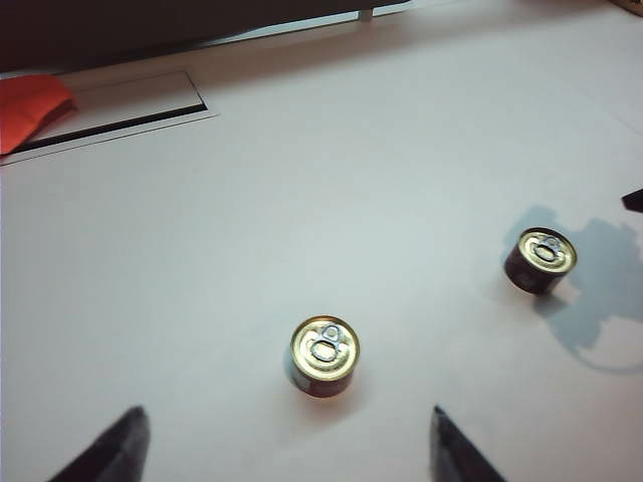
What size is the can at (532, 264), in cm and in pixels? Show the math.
Physical size: about 6.5 cm
Opposite edges: (514, 283), (562, 235)
Size in the image = sqrt((562 - 514)^2 + (283 - 235)^2) = 68 px
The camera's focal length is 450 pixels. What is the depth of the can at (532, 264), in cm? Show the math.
Depth = focal length * physical size / size in the image = 450 * 6.5 / 68 = 43.0 cm
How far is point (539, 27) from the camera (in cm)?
79.7
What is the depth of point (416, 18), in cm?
77.9
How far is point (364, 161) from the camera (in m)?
0.545
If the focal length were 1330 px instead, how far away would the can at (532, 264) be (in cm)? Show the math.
Depth = focal length * physical size / size in the image = 1330 * 6.5 / 68 = 127.1 cm
